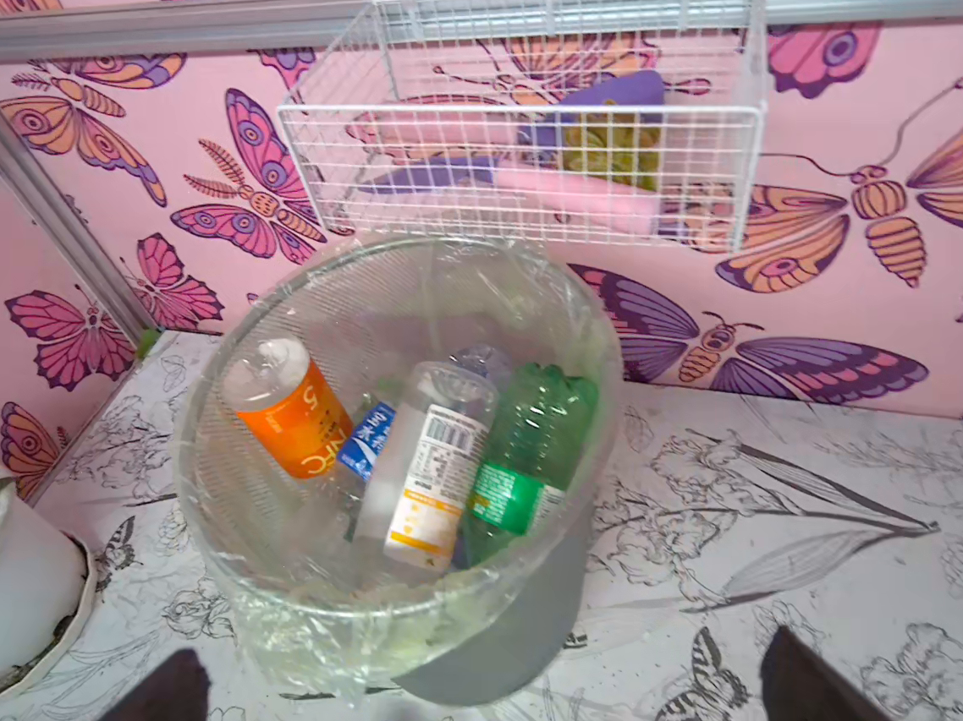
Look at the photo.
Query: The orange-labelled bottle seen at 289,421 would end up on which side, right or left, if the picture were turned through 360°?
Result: left
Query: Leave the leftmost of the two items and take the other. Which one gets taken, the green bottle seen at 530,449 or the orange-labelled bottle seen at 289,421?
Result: the green bottle
